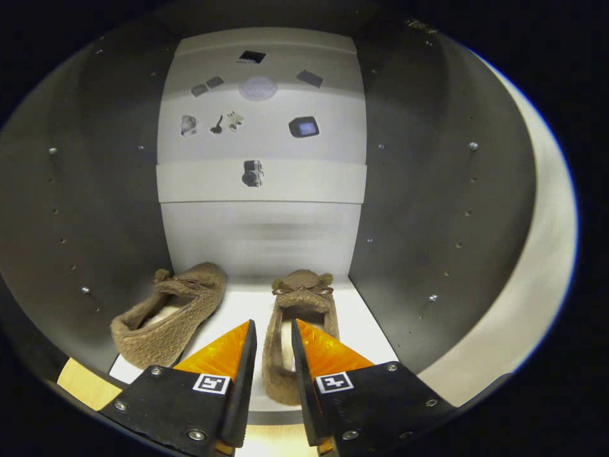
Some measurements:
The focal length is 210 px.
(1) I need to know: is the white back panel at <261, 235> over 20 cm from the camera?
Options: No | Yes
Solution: Yes
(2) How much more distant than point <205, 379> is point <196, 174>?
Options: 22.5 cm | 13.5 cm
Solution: 22.5 cm
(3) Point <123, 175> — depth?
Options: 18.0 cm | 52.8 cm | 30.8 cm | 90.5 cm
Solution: 18.0 cm
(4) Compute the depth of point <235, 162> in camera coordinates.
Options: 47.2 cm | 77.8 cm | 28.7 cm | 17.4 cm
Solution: 28.7 cm
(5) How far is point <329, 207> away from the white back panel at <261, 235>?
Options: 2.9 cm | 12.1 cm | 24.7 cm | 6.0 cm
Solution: 12.1 cm
